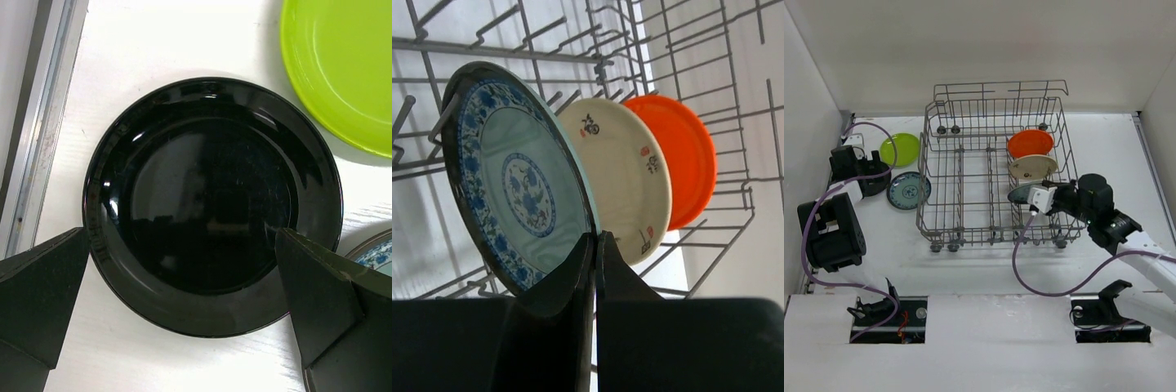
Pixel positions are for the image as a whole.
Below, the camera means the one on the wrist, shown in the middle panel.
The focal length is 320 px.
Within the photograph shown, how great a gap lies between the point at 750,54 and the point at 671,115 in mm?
278

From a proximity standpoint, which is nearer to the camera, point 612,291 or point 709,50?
point 612,291

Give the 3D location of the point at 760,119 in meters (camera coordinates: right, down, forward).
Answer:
(0.278, -0.124, 0.502)

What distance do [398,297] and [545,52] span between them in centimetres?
28.7

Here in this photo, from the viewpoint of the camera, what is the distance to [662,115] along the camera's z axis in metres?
0.33

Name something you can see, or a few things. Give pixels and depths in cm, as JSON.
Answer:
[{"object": "teal-blue patterned plate", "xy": [515, 188], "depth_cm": 20.2}, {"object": "cream plate", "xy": [625, 180], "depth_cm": 28.0}]

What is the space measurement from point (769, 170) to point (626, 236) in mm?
356

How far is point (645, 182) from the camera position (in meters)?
0.26

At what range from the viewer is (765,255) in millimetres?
546

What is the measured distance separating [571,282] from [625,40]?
448 millimetres

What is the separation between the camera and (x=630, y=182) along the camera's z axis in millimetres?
276

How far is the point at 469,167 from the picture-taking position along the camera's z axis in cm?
21.9

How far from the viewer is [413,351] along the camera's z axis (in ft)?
0.10

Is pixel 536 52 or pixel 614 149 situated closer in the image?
pixel 614 149

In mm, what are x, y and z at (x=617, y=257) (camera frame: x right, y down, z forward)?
(10, 21, 108)

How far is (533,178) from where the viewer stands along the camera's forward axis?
18.7 centimetres

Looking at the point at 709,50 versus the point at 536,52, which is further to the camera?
the point at 709,50

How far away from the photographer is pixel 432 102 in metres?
0.29
